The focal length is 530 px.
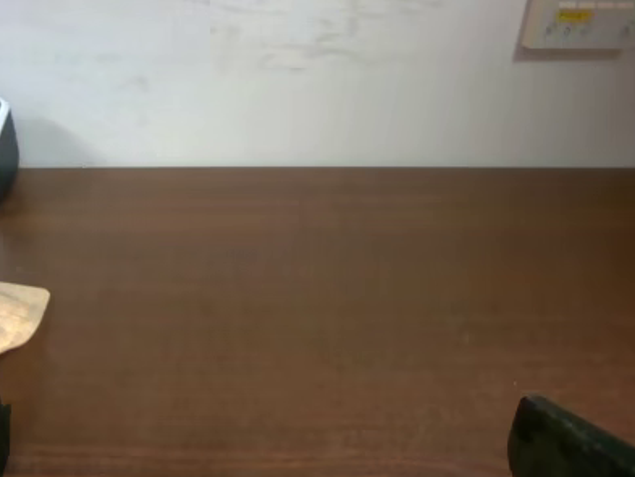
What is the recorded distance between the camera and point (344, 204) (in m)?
0.57

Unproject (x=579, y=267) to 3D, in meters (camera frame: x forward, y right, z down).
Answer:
(0.491, 0.229, 0.025)

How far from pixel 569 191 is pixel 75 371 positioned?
0.56m

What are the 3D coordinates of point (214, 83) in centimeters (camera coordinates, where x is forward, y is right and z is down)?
(58.3, -11.8, -17.6)

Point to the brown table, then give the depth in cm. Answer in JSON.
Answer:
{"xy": [361, 311], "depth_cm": 40.7}

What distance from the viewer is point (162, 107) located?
1.926 ft

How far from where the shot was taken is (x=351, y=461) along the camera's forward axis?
290 mm

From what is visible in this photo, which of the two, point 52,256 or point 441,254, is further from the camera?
point 441,254

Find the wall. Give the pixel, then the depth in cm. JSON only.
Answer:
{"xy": [231, 36], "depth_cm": 55.9}

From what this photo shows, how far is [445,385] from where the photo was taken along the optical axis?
0.35 m

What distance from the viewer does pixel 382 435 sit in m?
0.31

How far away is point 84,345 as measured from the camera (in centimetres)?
34.5

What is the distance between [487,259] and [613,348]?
4.85 inches

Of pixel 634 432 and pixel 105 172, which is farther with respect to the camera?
pixel 105 172

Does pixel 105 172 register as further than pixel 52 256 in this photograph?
Yes

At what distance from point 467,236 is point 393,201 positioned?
9.3 centimetres

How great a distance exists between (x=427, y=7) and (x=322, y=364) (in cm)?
42.2

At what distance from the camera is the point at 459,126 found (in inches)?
26.05

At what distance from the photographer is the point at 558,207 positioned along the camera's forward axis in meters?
0.60
